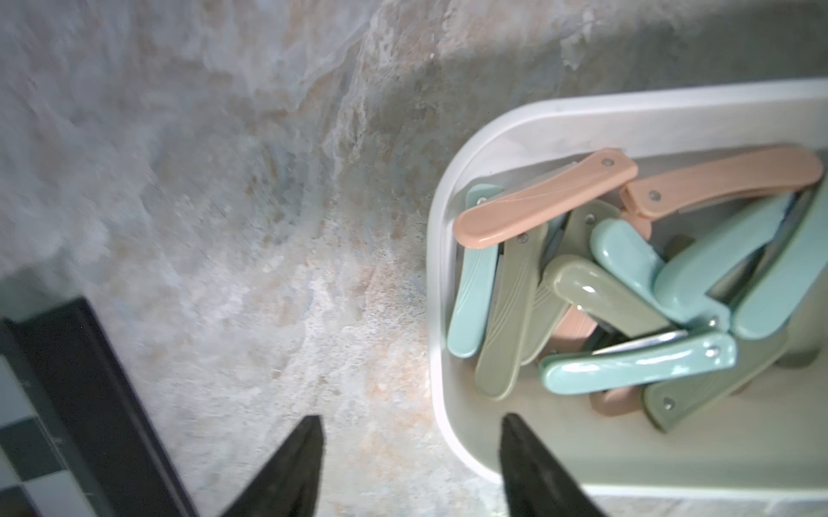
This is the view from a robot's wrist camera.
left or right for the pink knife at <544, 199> Right.
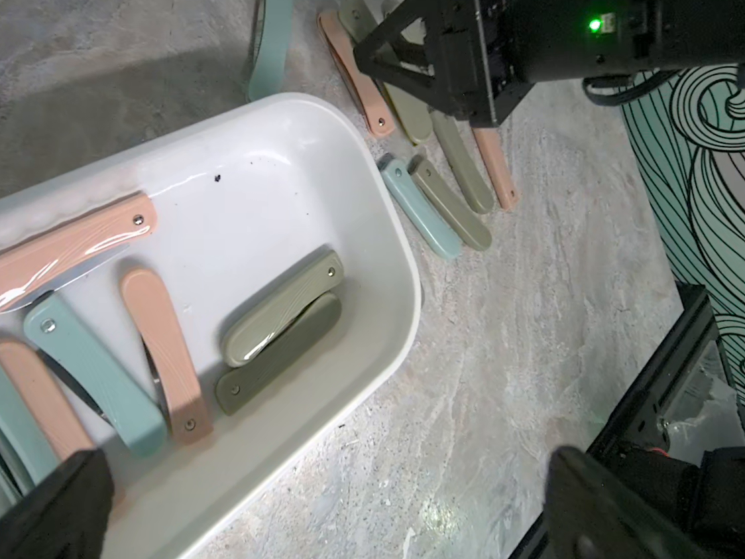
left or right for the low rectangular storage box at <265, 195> Left.
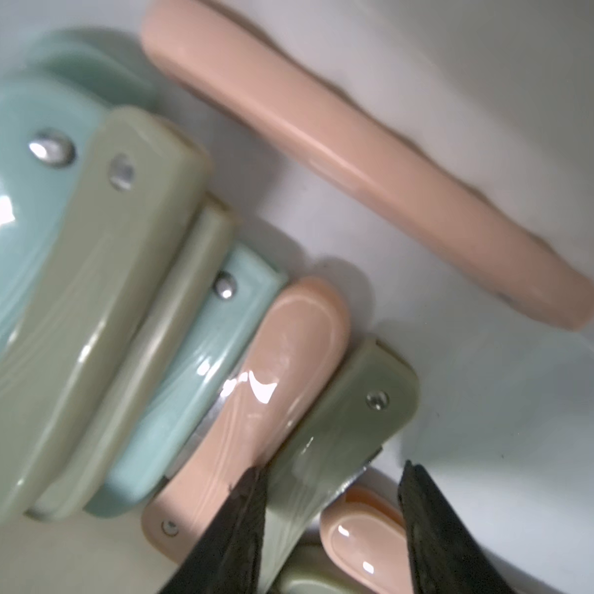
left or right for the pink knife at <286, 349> Left.
